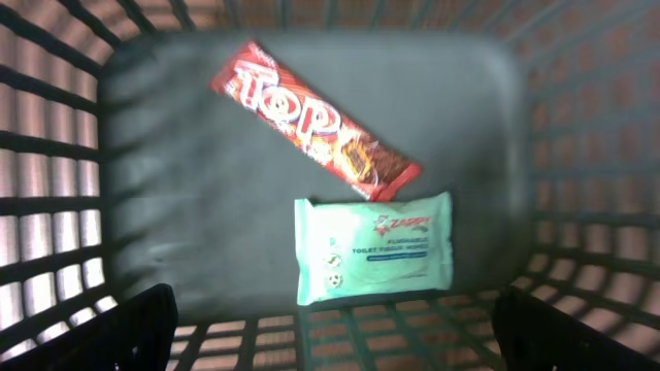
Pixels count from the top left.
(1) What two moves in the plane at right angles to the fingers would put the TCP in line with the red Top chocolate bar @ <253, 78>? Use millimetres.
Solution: 61 millimetres to the left / 32 millimetres up
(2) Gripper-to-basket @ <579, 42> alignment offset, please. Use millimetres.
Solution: 179 millimetres to the right / 60 millimetres up
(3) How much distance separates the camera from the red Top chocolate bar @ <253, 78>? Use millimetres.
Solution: 261 millimetres
